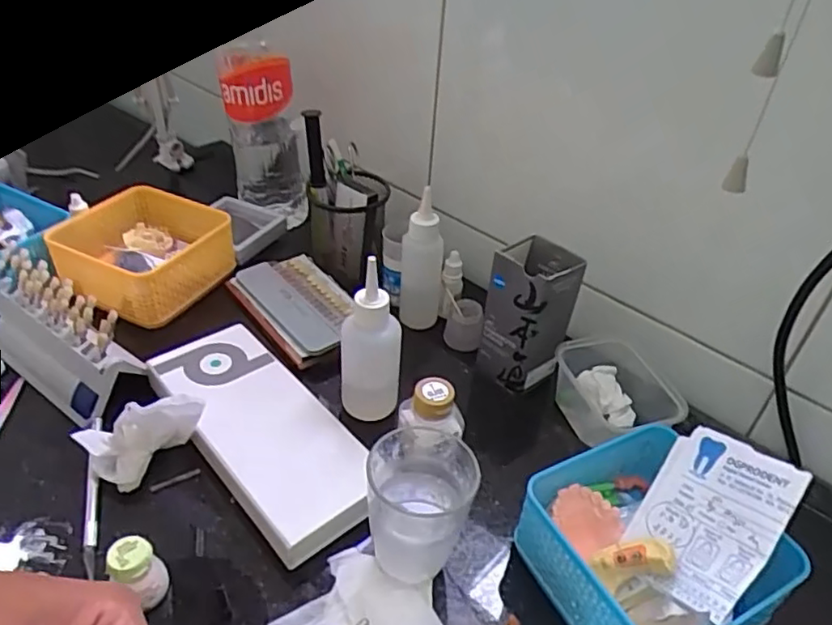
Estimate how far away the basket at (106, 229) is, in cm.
63.2
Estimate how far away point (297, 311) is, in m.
0.605
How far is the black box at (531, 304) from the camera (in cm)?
56.2
